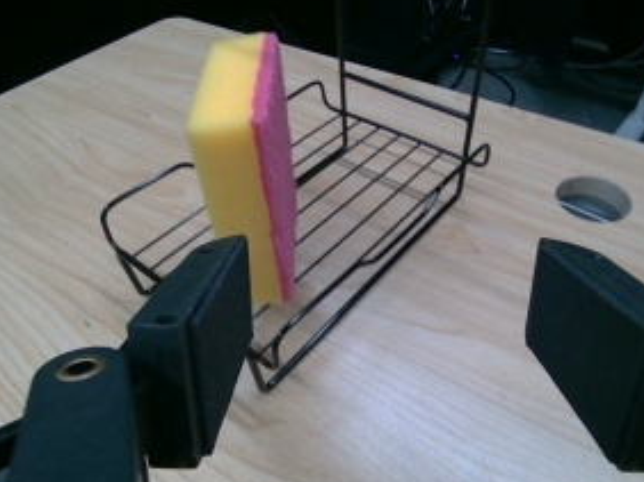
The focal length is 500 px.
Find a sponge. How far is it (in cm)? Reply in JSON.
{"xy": [238, 133], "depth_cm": 17.5}
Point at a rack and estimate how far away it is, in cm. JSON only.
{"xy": [380, 179], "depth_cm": 37.6}
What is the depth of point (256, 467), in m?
0.232
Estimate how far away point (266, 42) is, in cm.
21.2
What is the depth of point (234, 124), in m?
0.174
